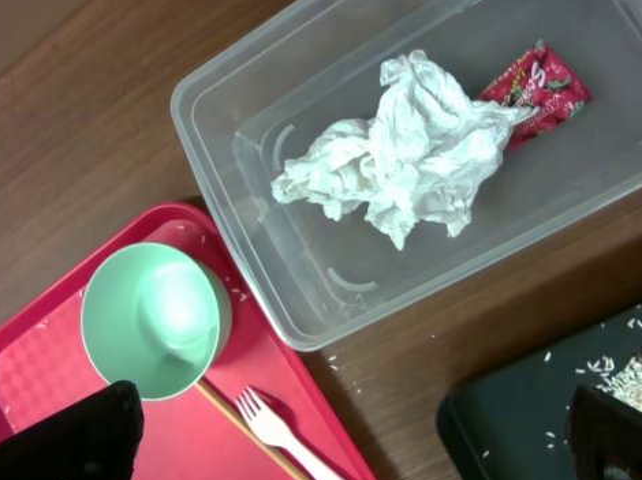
In the end effector's frame, what displacement reaches the white plastic fork at <268, 426>?
[A] 7.0 centimetres to the left, then 21.1 centimetres down, then 18.9 centimetres forward
[B] 7.0 centimetres to the left, then 21.1 centimetres up, then 18.9 centimetres forward
[C] 7.0 centimetres to the right, then 21.1 centimetres down, then 18.9 centimetres forward
[D] 7.0 centimetres to the right, then 21.1 centimetres up, then 18.9 centimetres forward
Answer:
A
how far ahead of the gripper tips is the shiny red wrapper at <538, 83> along its axis
[A] 14.7 centimetres
[B] 25.4 centimetres
[C] 44.1 centimetres
Answer:
B
How much more must the gripper move forward for its fingers to be level with the white tissue at <405, 161>?
[A] 108.1 centimetres
[B] 38.4 centimetres
[C] 22.9 centimetres
[D] 64.4 centimetres
Answer:
C
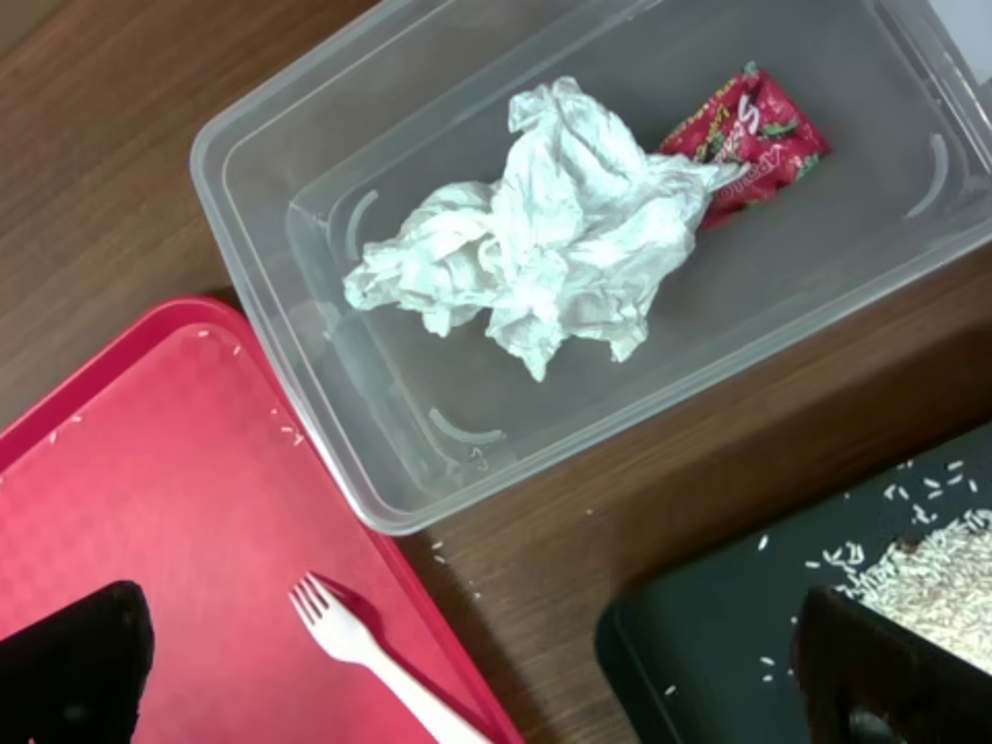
In the end effector's frame, what displacement reaches the white plastic fork at <337, 629>?
[A] 7.2 centimetres to the left, then 20.3 centimetres down, then 19.5 centimetres forward
[B] 7.2 centimetres to the right, then 20.3 centimetres down, then 19.5 centimetres forward
[C] 7.2 centimetres to the right, then 20.3 centimetres up, then 19.5 centimetres forward
[D] 7.2 centimetres to the left, then 20.3 centimetres up, then 19.5 centimetres forward
Answer:
A
how far ahead of the gripper tips is the red wrapper at <751, 127> along its axis
[A] 54.1 centimetres
[B] 25.4 centimetres
Answer:
B
How much more must the gripper move forward for its fingers to be level with the white tissue at <548, 246>?
[A] 47.6 centimetres
[B] 22.8 centimetres
[C] 99.4 centimetres
[D] 10.9 centimetres
Answer:
B
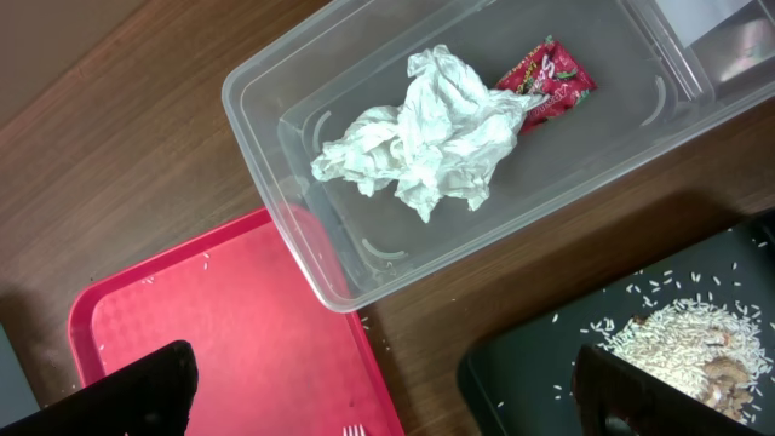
In the end effector's frame, what displacement reaches the red wrapper at <547, 73>?
[A] 12.7 centimetres to the right, then 4.6 centimetres up, then 25.5 centimetres forward
[B] 12.7 centimetres to the left, then 4.6 centimetres up, then 25.5 centimetres forward
[C] 12.7 centimetres to the left, then 4.6 centimetres down, then 25.5 centimetres forward
[D] 12.7 centimetres to the right, then 4.6 centimetres down, then 25.5 centimetres forward
Answer:
A
how far ahead of the gripper tips is the white tissue at <431, 143> along its axis
[A] 45.7 centimetres
[B] 11.5 centimetres
[C] 22.9 centimetres
[D] 91.2 centimetres
Answer:
C
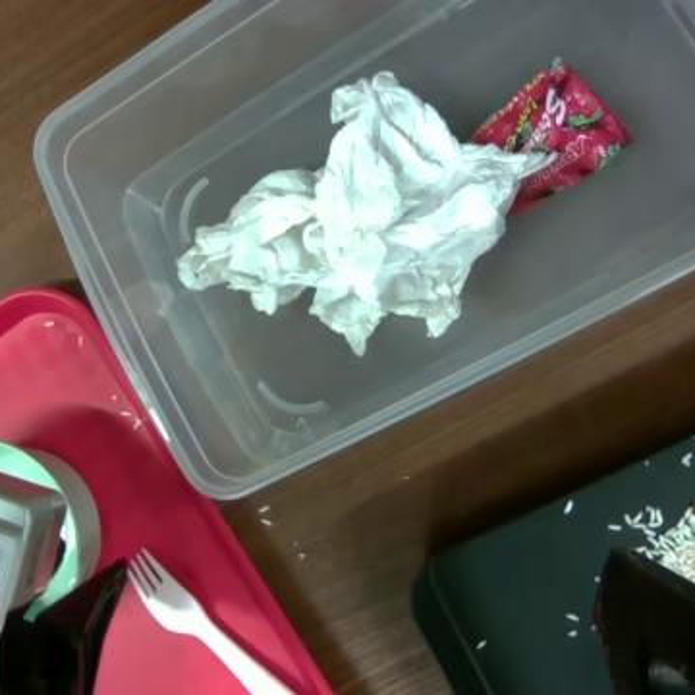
In the end effector's frame, what displacement reaches the white plastic fork at <174, 609>?
[A] 7.0 centimetres to the left, then 21.3 centimetres down, then 18.9 centimetres forward
[B] 7.0 centimetres to the left, then 21.3 centimetres up, then 18.9 centimetres forward
[C] 7.0 centimetres to the right, then 21.3 centimetres down, then 18.9 centimetres forward
[D] 7.0 centimetres to the right, then 21.3 centimetres up, then 18.9 centimetres forward
Answer:
A
how far ahead of the gripper tips is the red tray at <24, 385> along its axis
[A] 143.4 centimetres
[B] 46.3 centimetres
[C] 26.3 centimetres
[D] 81.5 centimetres
Answer:
C
